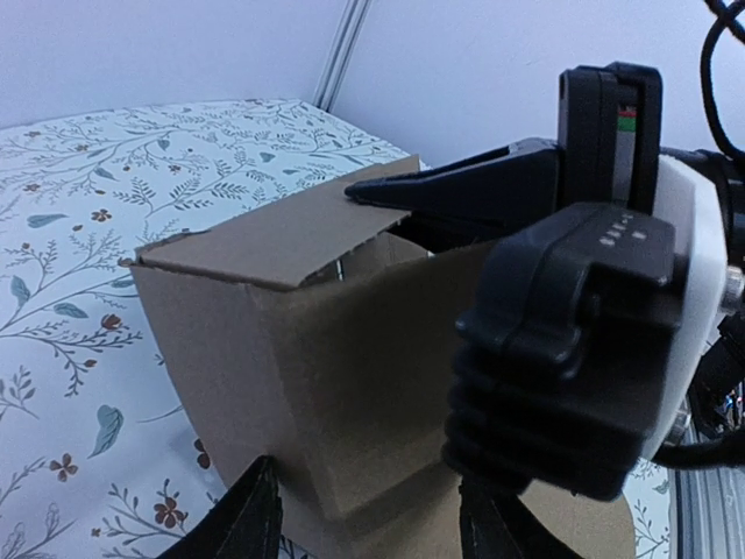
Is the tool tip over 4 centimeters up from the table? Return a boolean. True.
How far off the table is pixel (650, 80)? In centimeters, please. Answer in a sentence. It's 19.3 centimeters up.
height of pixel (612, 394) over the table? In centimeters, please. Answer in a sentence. It's 15.1 centimeters up.
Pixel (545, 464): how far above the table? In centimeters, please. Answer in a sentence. It's 14.0 centimeters up.
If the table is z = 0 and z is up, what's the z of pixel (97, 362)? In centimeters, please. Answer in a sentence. It's 0.0 centimeters up.
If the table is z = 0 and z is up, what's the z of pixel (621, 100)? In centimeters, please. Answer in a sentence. It's 18.3 centimeters up.
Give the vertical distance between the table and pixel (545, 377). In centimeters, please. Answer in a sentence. Its height is 14.9 centimeters.
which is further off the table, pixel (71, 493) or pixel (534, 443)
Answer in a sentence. Pixel (534, 443) is higher.
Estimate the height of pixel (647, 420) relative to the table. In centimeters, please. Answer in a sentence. It's 15.3 centimeters up.
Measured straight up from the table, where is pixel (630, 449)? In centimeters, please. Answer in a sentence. Its height is 14.9 centimeters.
